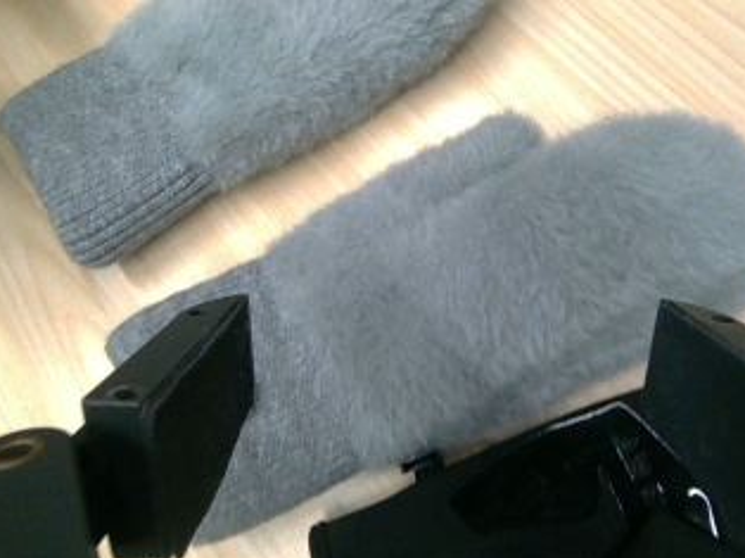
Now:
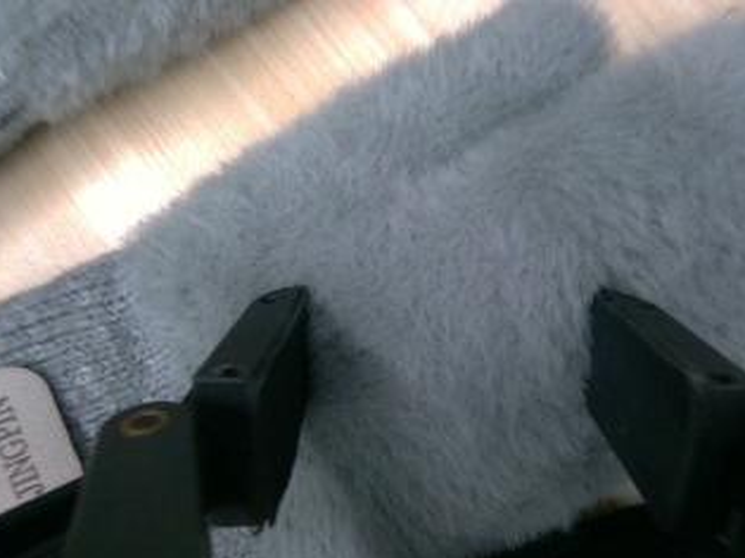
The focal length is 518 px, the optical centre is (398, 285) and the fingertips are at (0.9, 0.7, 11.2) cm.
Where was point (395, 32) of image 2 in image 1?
[420, 137]
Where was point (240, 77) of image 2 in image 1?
[328, 165]
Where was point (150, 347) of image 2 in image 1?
[282, 304]
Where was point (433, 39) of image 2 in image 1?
[442, 140]
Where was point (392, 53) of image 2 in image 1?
[419, 148]
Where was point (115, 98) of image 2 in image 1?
[253, 181]
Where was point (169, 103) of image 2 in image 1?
[284, 182]
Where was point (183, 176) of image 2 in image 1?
[295, 217]
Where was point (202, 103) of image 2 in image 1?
[304, 181]
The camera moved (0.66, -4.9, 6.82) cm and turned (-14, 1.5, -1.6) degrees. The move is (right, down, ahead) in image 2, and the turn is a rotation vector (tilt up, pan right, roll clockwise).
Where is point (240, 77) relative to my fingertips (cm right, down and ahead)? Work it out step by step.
In image 1: (328, 165)
Lens distortion: small
Corrected for the turn = (328, 165) rotated by (14, -1.5, 1.6) degrees = (312, 17)
Shift in x = 312 - 240 = 72 px
Pixels from centre = 312 - 398 = -86 px
Depth = (focal length × move right - pixels from centre × move ahead) / shift = (518 × 0.66 - (-86) × 6.82) / 72 = (341.88 - (-586.52)) / 72 = 928.4 / 72 = 12.9 cm
Right of the camera = (x - centre x) × depth / focal length = (240 - 398) × 12.9 / 518 = -3.9 cm
Down from the camera = (y - centre y) × depth / focal length = (77 - 285) × 12.9 / 518 = -5.2 cm
Offset = (right, down, depth) - fingertips = (-3.9, -5.2, 12.9) - (0.9, 0.7, 11.2) = (-4.8, -5.9, 1.7) cm
Is that point where the fingertips would close? no
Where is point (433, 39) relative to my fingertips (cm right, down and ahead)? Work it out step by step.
In image 1: (442, 140)
Lens distortion: small
Corrected for the turn = (442, 140) rotated by (14, -1.5, 1.6) degrees = (439, -8)
Shift in y = -8 - 39 = -47 px
Pixels from centre = -8 - 285 = -293 px
Depth = (focal length × move down - pixels from centre × move ahead) / shift = (518 × (-4.9) - (-293) × 6.82) / (-47) = (-2538.2 - (-1998.26)) / (-47) = -539.94 / (-47) = 11.5 cm
Right of the camera = (x - centre x) × depth / focal length = (433 - 398) × 11.5 / 518 = 0.8 cm
Down from the camera = (y - centre y) × depth / focal length = (39 - 285) × 11.5 / 518 = -5.5 cm
Offset = (right, down, depth) - fingertips = (0.8, -5.5, 11.5) - (0.9, 0.7, 11.2) = (-0.1, -6.2, 0.3) cm
Is that point where the fingertips would close? no
